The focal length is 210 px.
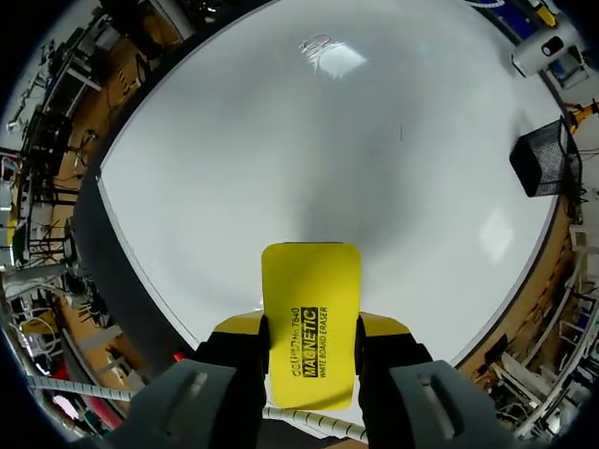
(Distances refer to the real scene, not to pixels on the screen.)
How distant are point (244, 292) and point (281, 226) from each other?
7.7cm

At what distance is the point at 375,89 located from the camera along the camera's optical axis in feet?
0.602

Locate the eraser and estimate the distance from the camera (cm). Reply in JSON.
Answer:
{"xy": [311, 289], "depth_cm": 9.2}

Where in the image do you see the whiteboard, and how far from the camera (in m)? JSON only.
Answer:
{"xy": [317, 130], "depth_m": 0.191}

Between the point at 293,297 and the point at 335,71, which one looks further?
the point at 335,71

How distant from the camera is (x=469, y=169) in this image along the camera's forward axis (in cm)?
17.2

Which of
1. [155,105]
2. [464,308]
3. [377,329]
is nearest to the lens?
[377,329]

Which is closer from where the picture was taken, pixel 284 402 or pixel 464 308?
pixel 284 402

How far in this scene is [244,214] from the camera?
19.9 centimetres

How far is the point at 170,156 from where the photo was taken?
210 millimetres

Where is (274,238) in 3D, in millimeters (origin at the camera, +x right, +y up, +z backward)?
(-23, -13, -195)

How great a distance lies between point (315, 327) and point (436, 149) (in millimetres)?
205

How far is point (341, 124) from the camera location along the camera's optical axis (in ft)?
0.617

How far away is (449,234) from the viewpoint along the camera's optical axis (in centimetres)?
17.6

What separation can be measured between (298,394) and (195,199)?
0.657 ft

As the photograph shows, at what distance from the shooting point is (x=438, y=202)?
17.7 cm

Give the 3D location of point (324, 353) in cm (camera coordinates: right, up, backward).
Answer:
(1.1, -6.3, -8.7)

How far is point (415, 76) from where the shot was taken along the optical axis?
17.7cm

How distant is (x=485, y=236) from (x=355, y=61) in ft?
0.838
